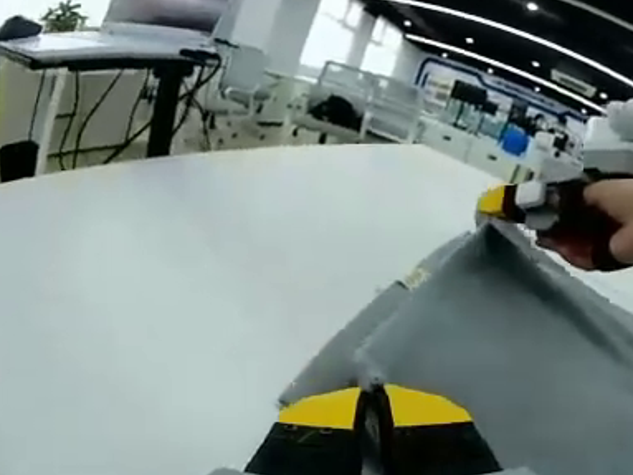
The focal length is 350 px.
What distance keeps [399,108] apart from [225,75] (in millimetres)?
1709

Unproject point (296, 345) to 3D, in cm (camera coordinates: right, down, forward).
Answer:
(-1.2, 5.7, 18.2)

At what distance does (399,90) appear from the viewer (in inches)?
107.13

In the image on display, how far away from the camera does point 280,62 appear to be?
403.9cm

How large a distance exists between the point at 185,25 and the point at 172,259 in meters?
0.380

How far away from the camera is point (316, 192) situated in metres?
0.400

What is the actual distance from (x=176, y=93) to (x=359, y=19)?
582.3 cm

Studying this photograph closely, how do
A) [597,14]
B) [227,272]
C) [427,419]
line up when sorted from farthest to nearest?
[597,14]
[227,272]
[427,419]

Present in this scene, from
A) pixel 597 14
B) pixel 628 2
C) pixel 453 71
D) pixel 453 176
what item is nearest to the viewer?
pixel 453 176

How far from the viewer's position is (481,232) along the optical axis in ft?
1.033

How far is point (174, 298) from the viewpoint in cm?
18.7

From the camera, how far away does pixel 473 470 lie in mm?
60

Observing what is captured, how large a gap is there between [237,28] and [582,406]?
15.662 ft

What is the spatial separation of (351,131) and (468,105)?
12.943ft

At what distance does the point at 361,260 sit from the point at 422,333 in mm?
93

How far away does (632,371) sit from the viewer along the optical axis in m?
0.194

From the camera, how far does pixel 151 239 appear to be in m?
0.231

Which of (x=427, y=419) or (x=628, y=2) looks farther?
(x=628, y=2)

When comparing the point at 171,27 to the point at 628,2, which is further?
the point at 628,2

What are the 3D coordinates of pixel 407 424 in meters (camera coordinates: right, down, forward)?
(0.022, 0.051, 0.083)

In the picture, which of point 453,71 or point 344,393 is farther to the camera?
point 453,71

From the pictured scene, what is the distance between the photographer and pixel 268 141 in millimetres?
3578

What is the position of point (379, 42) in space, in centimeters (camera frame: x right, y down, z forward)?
(95.0, -336.8, 532.5)
